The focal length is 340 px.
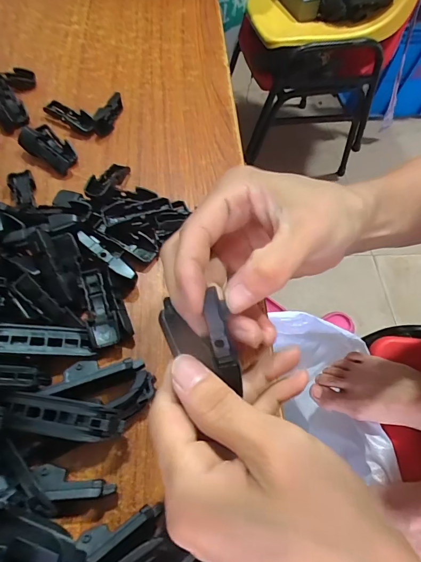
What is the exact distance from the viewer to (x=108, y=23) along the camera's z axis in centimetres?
40.2

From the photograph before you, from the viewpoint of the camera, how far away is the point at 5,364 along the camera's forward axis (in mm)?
194

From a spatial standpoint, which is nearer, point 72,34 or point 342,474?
point 342,474

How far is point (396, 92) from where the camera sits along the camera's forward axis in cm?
116.2

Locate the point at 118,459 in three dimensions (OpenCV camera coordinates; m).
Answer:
(-0.052, 0.100, 0.193)

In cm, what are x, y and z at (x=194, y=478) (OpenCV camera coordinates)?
(-0.5, 6.7, 11.6)

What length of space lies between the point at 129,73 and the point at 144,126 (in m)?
0.083

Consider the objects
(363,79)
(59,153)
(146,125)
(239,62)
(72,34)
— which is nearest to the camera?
(59,153)

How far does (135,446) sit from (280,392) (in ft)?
0.300

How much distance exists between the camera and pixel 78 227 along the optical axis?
232mm

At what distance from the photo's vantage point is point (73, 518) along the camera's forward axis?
17.9 centimetres

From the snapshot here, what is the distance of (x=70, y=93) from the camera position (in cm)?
34.0

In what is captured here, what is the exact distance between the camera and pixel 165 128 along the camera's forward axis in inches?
12.55

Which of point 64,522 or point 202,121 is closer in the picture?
point 64,522

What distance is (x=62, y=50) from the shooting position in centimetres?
37.0

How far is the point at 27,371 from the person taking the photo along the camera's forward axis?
7.79 inches

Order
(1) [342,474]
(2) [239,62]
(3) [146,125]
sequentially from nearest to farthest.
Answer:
(1) [342,474] < (3) [146,125] < (2) [239,62]

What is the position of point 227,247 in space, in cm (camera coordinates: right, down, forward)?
(1.0, -1.8, 18.9)

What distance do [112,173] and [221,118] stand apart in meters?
0.125

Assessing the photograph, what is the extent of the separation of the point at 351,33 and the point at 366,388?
793 millimetres

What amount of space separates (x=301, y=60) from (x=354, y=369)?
2.373ft

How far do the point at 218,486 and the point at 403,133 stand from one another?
1500 millimetres

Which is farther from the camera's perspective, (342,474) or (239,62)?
(239,62)
